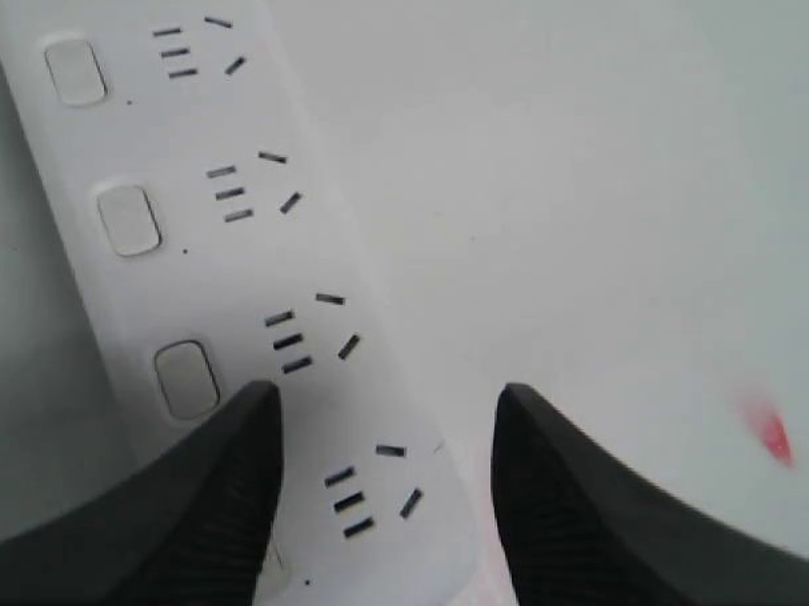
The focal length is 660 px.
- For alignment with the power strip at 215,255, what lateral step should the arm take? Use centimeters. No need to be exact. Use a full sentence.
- To be in line with the power strip at 215,255, the fingertips should slide 4 cm to the left.
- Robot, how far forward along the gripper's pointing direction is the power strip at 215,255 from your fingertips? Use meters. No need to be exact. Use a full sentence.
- Looking down the gripper's axis, the fingertips are behind the power strip at 215,255 by 0.06 m.
